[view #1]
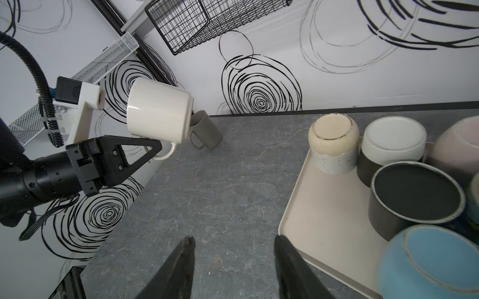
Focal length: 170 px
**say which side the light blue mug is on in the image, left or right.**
Right

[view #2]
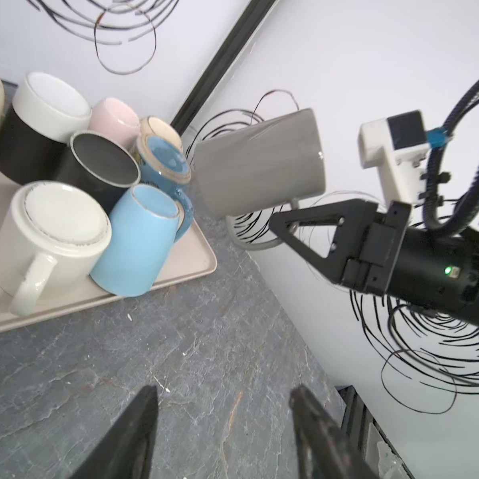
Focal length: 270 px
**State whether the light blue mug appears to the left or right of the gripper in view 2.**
Left

